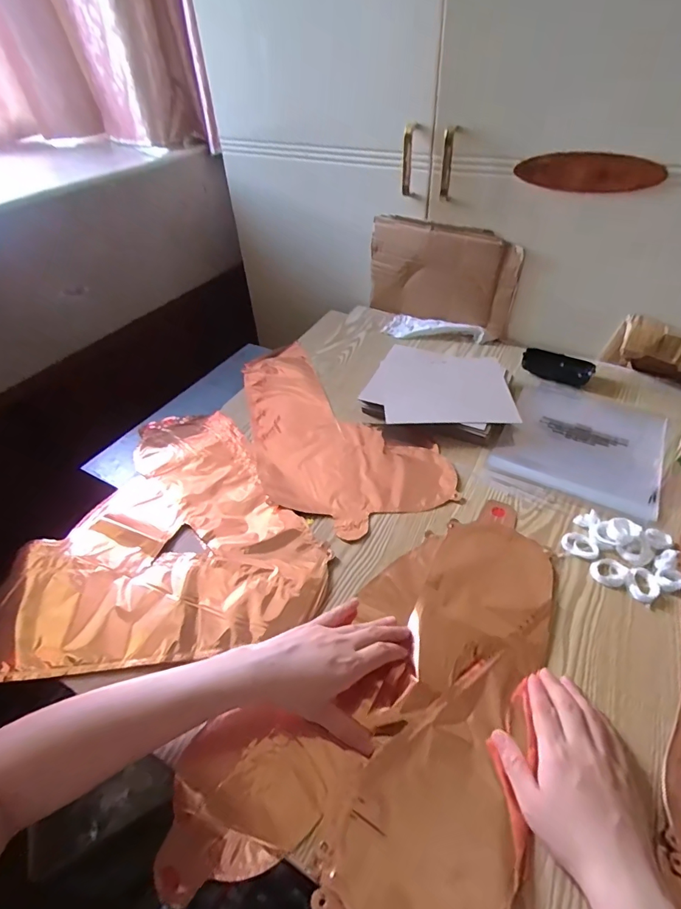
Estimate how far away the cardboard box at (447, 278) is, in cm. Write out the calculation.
Edges: (370, 260), (516, 293)
Actual span: about 27.4 cm
Span in the image = sqrt((516 - 370)^2 + (293 - 260)^2) = 150 px
Focal length: about 450 px
Distance = focal length * actual span / span in the image = 450 * 27.4 / 150 = 82.2 cm
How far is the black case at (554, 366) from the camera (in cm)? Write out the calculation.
Edges: (522, 356), (593, 375)
Actual span: about 12.1 cm
Span in the image = sqrt((593 - 522)^2 + (375 - 356)^2) = 73 px
Distance = focal length * actual span / span in the image = 450 * 12.1 / 73 = 74.6 cm
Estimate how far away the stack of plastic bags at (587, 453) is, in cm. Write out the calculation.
Edges: (489, 455), (659, 513)
Actual span: about 25.6 cm
Span in the image = sqrt((659 - 489)^2 + (513 - 455)^2) = 180 px
Distance = focal length * actual span / span in the image = 450 * 25.6 / 180 = 64.0 cm
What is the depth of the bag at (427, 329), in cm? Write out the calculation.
Edges: (385, 325), (484, 336)
Actual span: about 18.8 cm
Span in the image = sqrt((484 - 385)^2 + (336 - 325)^2) = 100 px
Distance = focal length * actual span / span in the image = 450 * 18.8 / 100 = 84.6 cm
